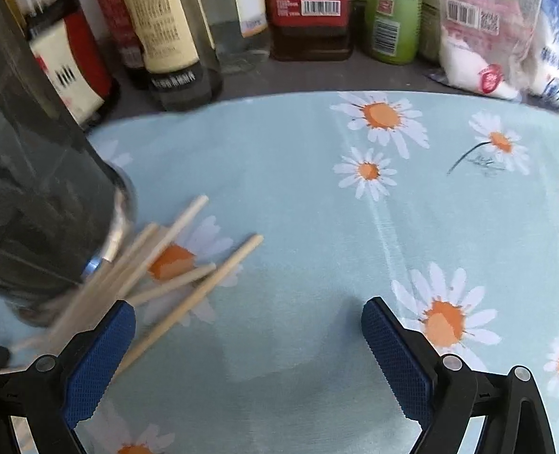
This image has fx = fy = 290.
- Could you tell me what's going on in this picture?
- A gripper's dark fingertips reach over a flower-patterned blue surface, with thin wooden sticks and a shiny dark container on the left and several bottles along the back.
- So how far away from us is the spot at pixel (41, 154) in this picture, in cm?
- 8.1 centimetres.
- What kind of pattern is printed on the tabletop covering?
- Daisies with orange centres
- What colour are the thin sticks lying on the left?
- Light tan
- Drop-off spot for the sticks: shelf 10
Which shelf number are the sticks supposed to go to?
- The sticks should go to shelf 10.
